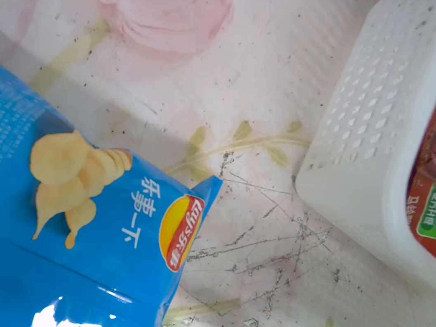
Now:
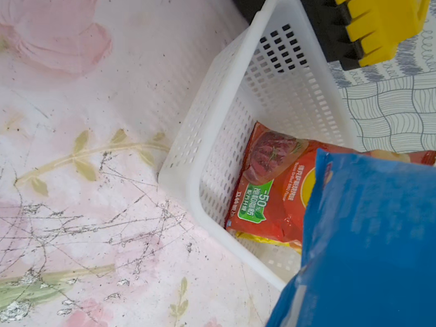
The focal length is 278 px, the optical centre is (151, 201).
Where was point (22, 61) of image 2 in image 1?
[126, 46]
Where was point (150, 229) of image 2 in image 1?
[284, 251]
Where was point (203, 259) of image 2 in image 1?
[354, 292]
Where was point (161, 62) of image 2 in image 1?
[295, 26]
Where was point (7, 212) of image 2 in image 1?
hidden
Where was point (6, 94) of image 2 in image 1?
[110, 89]
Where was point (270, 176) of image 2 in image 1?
out of view
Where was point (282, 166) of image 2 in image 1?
out of view
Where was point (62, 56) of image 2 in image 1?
[173, 34]
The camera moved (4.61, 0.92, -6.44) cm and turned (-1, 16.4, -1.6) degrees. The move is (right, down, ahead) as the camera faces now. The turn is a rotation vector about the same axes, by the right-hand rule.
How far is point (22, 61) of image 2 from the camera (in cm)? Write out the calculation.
In image 1: (126, 46)
Lens distortion: small, but non-square pixels can throw off triangulation
Depth ~ 24.9 cm
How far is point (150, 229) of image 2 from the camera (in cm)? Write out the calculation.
In image 1: (284, 251)
Lens distortion: small
Corrected for the turn = (284, 251) rotated by (1, -16.4, 1.6) degrees = (194, 244)
Parallax in x = 194 - 150 = 44 px
Pixels from centre = 194 - 151 = 43 px
Depth = (focal length * move right - pixels from centre * move ahead) / parallax = (278 * 4.61 - 43 * (-6.44)) / 44 = (1281.58 - (-276.92)) / 44 = 1558.5 / 44 = 35.4 cm
